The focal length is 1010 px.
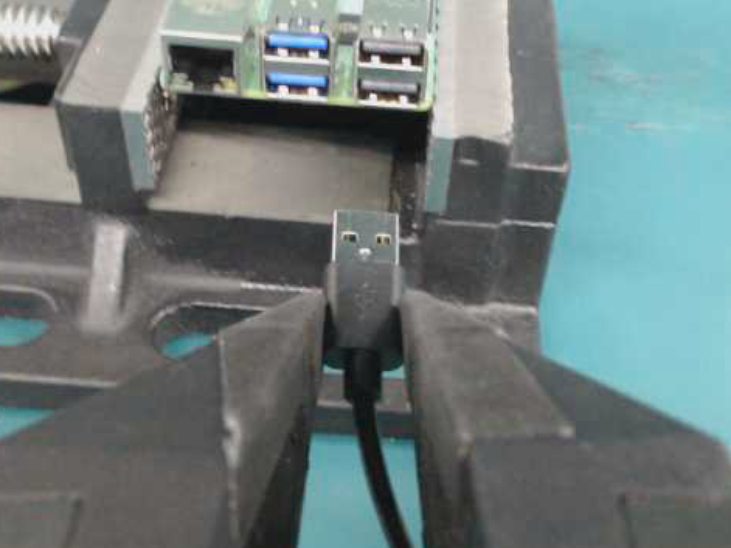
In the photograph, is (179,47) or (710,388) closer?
(179,47)

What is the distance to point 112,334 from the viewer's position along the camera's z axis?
0.220 m

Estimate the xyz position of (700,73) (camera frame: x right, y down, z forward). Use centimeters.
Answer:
(10.8, -6.5, 32.6)

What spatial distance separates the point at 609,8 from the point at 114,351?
0.224m

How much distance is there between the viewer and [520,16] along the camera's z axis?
24.9 centimetres

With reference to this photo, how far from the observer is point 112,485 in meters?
0.079

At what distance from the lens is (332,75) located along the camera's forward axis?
205 millimetres

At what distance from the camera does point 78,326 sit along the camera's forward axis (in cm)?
22.1

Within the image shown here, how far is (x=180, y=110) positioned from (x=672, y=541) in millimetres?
188

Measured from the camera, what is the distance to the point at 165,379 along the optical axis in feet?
0.340

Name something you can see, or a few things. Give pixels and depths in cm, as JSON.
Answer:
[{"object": "USB", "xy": [365, 256], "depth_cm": 16.6}]

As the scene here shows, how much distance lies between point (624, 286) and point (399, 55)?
0.092 m

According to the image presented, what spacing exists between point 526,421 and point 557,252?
0.173 metres

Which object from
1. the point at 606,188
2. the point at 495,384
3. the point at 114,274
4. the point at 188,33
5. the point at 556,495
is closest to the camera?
the point at 556,495

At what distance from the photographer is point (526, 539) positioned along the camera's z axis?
0.073 m

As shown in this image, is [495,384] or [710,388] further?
[710,388]

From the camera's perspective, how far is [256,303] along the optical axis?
0.753 ft

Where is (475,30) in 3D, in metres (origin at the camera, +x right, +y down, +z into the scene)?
(0.025, -0.055, 0.229)
